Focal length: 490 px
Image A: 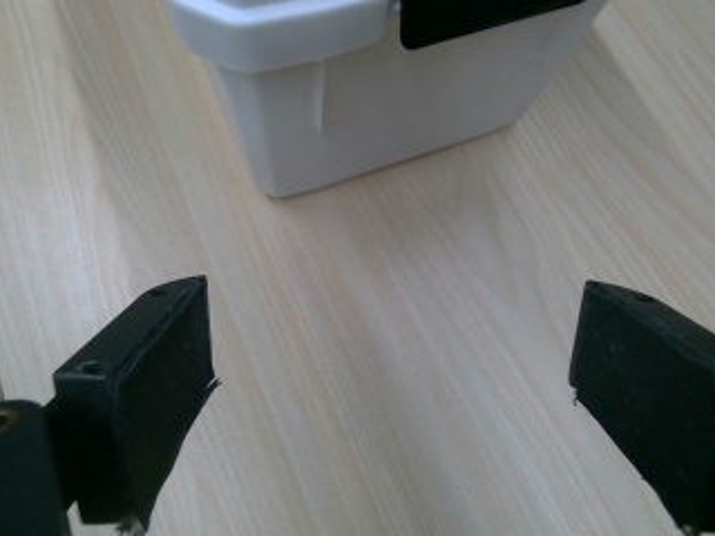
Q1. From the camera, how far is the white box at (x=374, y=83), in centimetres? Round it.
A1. 18cm.

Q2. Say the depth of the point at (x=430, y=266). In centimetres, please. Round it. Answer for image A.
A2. 25cm.

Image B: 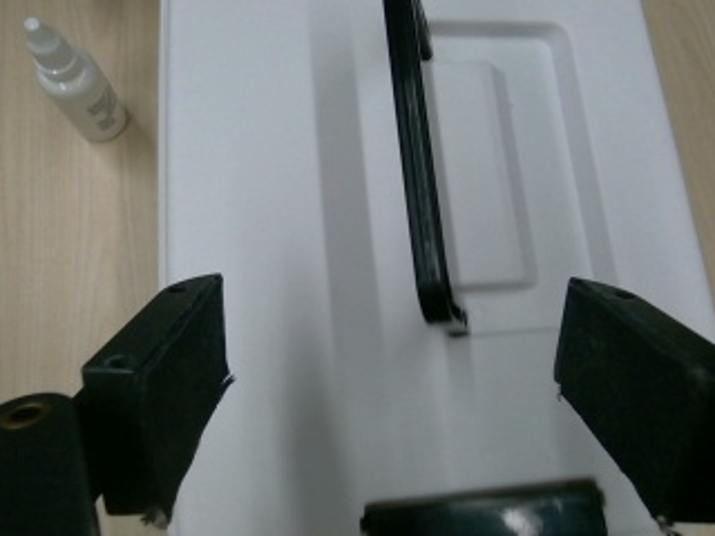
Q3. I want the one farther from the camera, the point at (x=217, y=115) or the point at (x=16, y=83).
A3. The point at (x=16, y=83).

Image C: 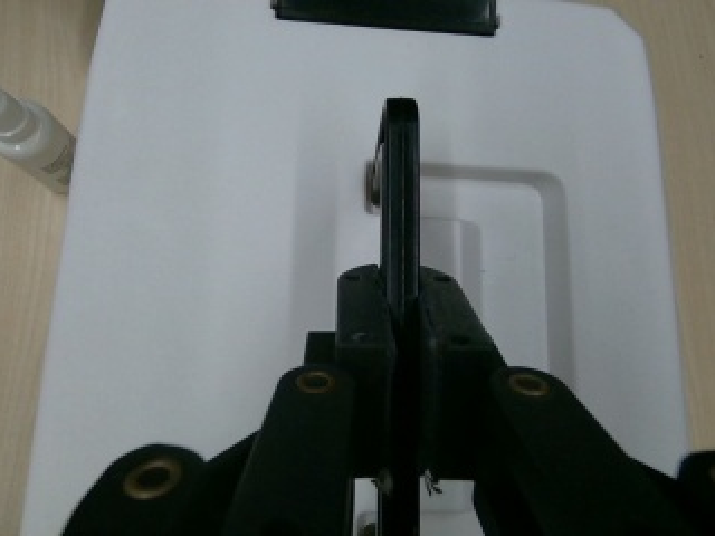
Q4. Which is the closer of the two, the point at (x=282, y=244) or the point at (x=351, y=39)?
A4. The point at (x=282, y=244).

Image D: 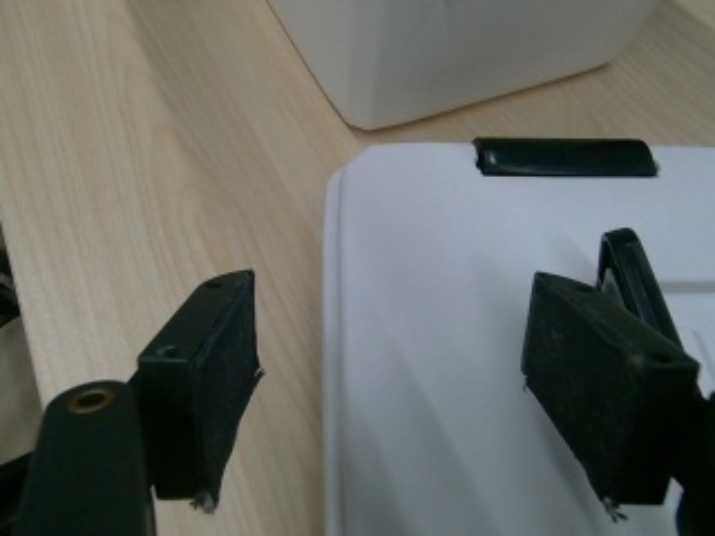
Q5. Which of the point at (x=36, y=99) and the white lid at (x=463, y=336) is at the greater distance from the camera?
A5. The point at (x=36, y=99).

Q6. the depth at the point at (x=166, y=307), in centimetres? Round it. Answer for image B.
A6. 8cm.

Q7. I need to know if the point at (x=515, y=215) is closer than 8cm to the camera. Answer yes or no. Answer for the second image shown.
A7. No.

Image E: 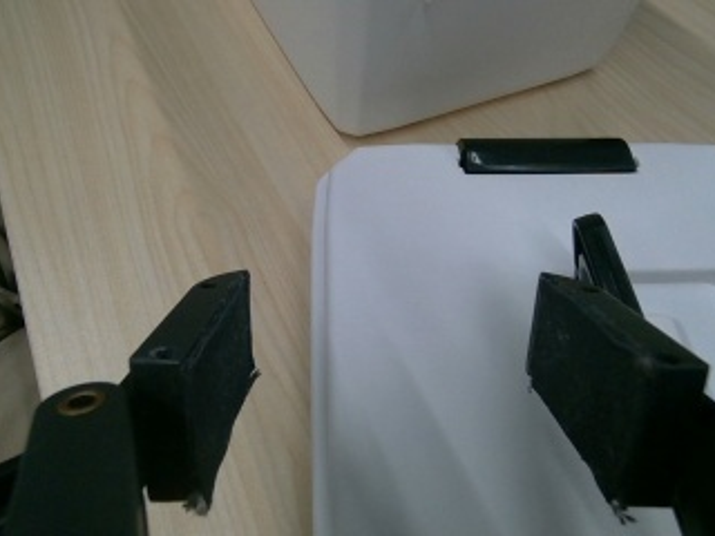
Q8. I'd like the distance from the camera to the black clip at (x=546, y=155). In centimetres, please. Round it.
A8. 18cm.

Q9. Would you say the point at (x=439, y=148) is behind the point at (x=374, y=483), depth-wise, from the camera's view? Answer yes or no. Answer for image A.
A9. Yes.

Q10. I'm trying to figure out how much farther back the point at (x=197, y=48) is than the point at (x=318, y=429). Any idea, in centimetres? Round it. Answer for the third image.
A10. 8cm.

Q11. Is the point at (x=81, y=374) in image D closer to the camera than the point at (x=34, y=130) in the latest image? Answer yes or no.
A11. Yes.

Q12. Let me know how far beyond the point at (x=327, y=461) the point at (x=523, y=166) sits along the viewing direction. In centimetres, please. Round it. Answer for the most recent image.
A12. 5cm.

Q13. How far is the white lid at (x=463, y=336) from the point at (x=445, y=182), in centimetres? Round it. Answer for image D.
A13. 6cm.

